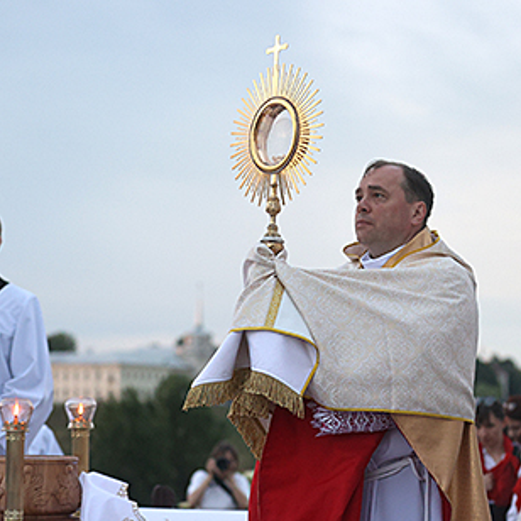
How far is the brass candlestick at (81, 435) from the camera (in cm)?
448.4
